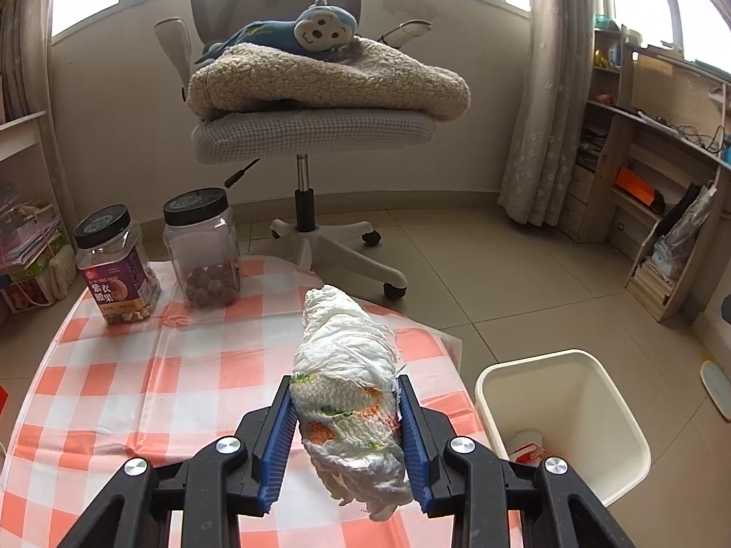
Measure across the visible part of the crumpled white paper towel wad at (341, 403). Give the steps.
True size ≈ 3.5 cm
Endpoints: (295, 408), (397, 399)
Size in the image = √((397 - 295)² + (408 - 399)²) = 102 px
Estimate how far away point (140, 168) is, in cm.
100.0
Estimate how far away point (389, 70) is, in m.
0.447
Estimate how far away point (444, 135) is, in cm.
121.0
